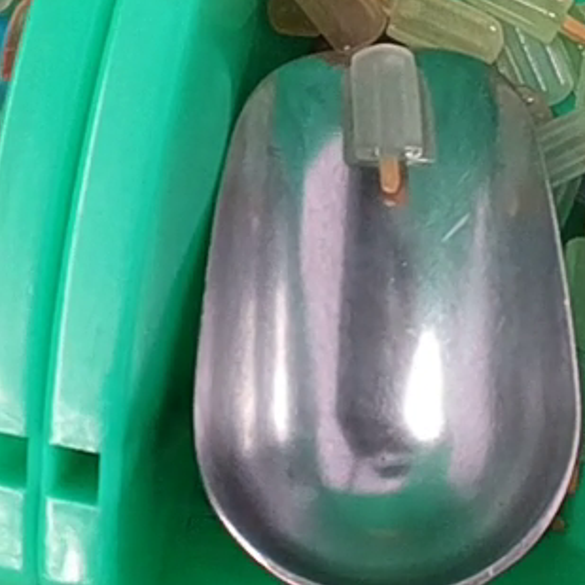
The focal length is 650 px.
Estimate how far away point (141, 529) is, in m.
0.090
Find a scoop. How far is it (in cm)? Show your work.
Position in the image: (387, 407)
Edge pixels: (194, 412), (578, 399)
Size in the image = √((578 − 194)² + (412 − 399)²) = 384 px
True size ≈ 6.2 cm
Distance from the camera = focal length × true size ÷ size in the image = 650 × 6.2 ÷ 384 = 10.5 cm
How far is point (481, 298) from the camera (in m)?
0.110
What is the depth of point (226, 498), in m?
0.091
